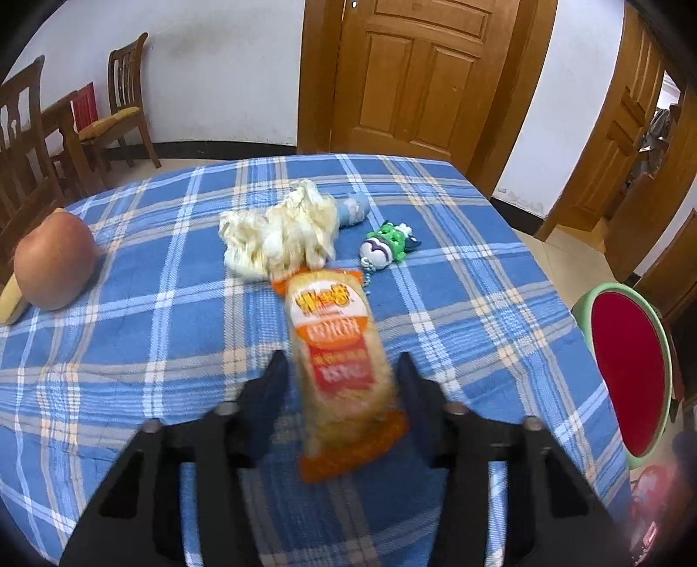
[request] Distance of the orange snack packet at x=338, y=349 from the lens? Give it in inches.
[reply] Roughly 4.3 inches.
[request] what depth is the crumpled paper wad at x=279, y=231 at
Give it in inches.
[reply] Roughly 4.9 inches.
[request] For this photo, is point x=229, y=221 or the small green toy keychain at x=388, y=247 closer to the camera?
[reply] Point x=229, y=221.
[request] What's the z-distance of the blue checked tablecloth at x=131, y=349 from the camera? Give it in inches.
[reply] Roughly 4.5 inches.
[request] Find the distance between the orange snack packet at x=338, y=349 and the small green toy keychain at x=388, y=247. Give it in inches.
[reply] Roughly 3.0 inches.
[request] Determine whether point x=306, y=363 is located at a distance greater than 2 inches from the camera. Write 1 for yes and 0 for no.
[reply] 1
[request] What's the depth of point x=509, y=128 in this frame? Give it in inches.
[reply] Roughly 32.5 inches.
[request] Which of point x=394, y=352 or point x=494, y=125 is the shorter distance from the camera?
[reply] Point x=394, y=352.
